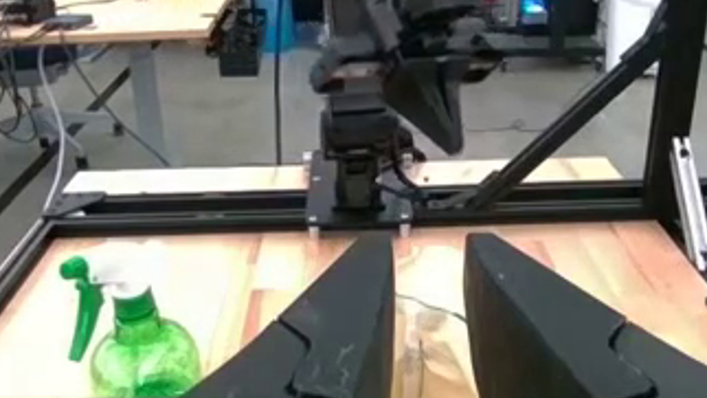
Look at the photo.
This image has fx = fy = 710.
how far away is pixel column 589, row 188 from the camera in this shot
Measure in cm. 89.5 cm
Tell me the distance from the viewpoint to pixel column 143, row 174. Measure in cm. 100.4 cm
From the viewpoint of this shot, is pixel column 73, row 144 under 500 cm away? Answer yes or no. yes
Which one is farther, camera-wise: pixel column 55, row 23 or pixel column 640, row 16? pixel column 640, row 16
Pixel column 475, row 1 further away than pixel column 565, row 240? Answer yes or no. no
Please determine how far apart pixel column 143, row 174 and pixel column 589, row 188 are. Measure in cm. 60.3 cm
